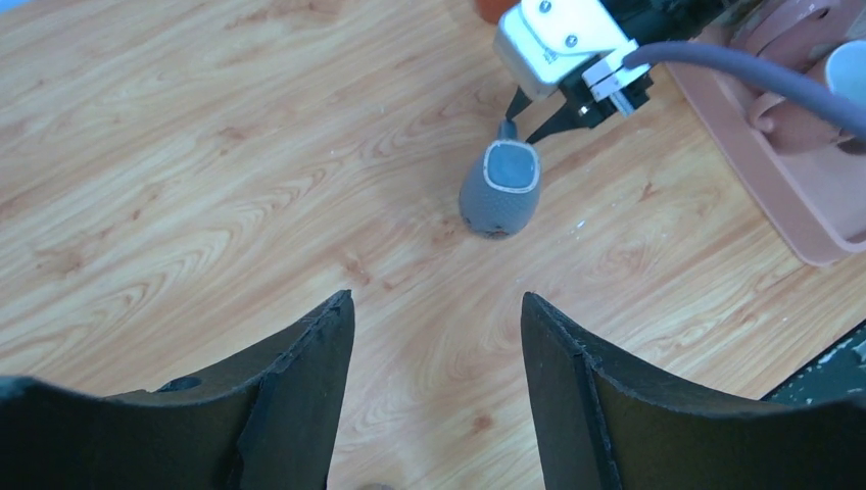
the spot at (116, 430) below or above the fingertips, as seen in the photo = below
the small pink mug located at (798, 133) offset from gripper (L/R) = right by 30.3 cm
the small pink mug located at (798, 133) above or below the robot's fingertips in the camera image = above
